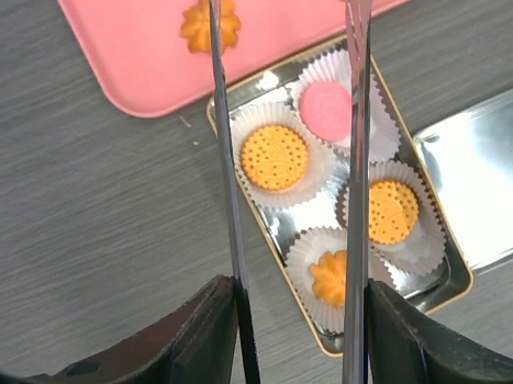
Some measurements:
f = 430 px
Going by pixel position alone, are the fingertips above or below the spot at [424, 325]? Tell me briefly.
In the photo, the fingertips are above the spot at [424, 325].
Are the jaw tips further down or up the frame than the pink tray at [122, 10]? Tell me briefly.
The jaw tips are further down in the frame.
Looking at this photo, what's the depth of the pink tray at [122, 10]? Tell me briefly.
12.4 inches from the camera.
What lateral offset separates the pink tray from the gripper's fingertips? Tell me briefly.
Should be 5.2 inches left.
